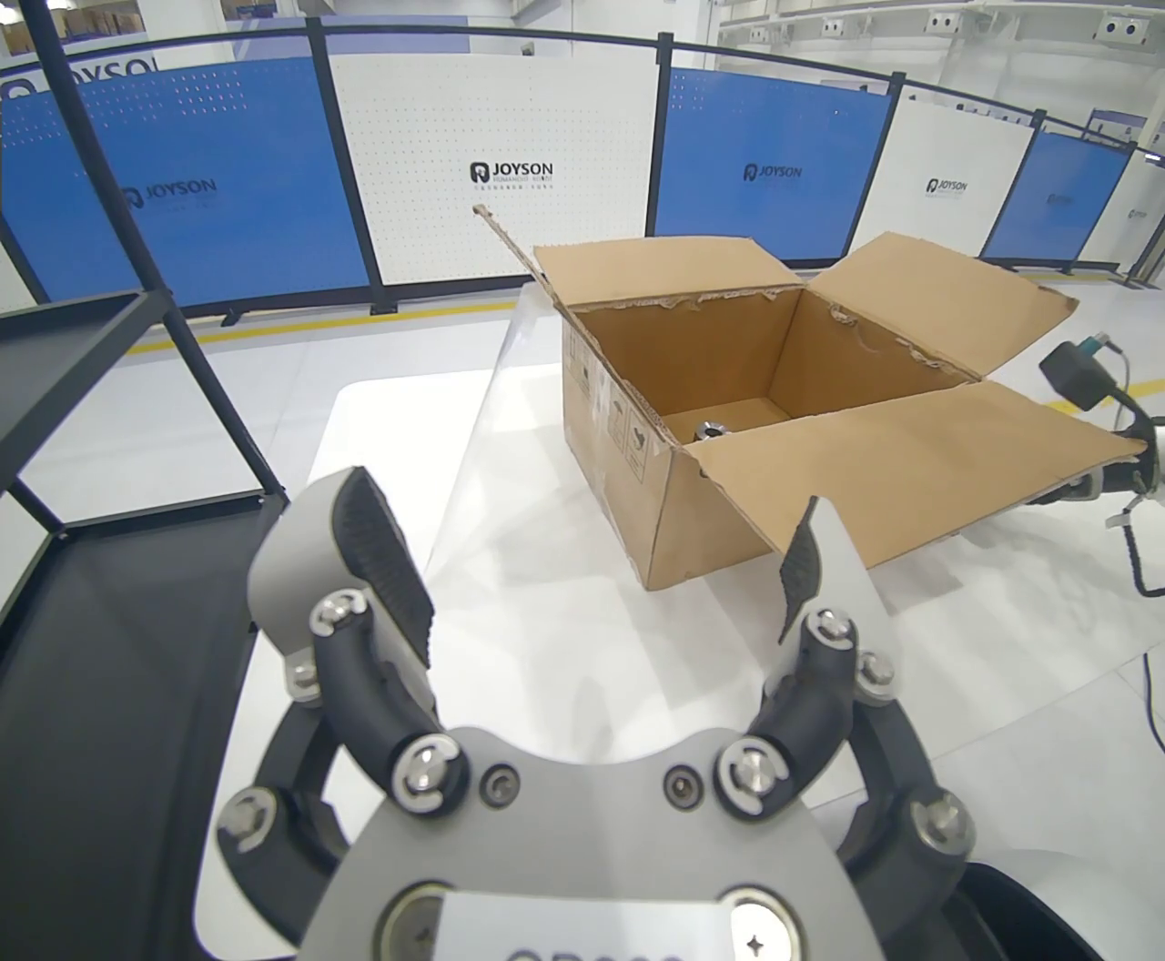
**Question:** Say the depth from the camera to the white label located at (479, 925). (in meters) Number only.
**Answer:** 0.048

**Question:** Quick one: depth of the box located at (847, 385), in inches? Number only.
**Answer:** 19.3

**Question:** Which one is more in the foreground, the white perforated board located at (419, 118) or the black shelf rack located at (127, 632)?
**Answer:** black shelf rack

